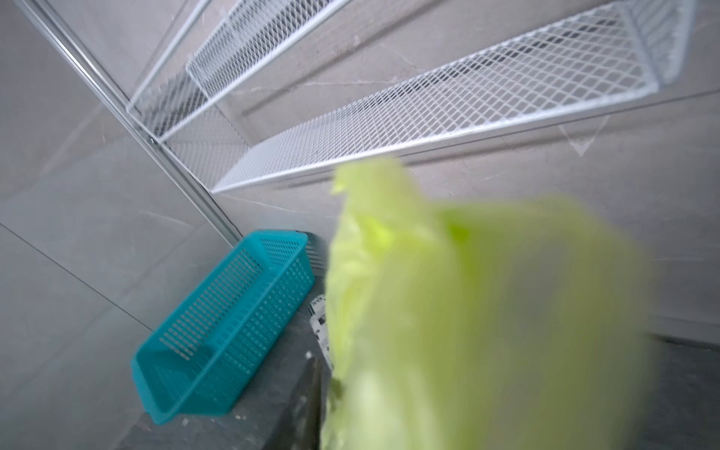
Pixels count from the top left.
Looking at the spot at x=204, y=302 and the spot at x=263, y=138, what sits nearer the lens is the spot at x=263, y=138.
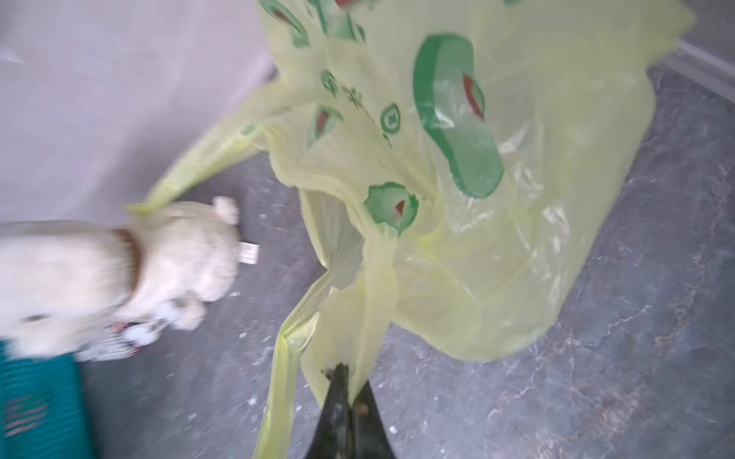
Looking at the spot at x=607, y=336 and the spot at x=204, y=347, what sits nearer the lens is the spot at x=607, y=336.
